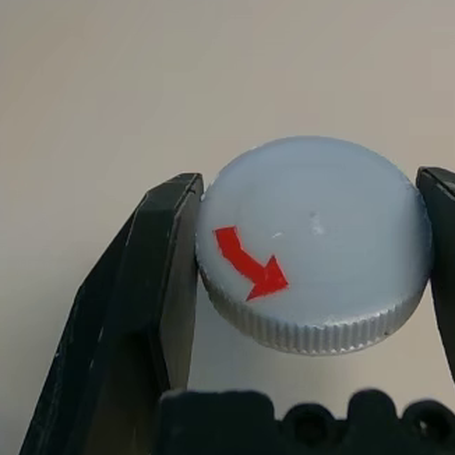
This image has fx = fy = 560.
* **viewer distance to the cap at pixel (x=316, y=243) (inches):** 4
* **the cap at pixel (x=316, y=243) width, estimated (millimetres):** 48
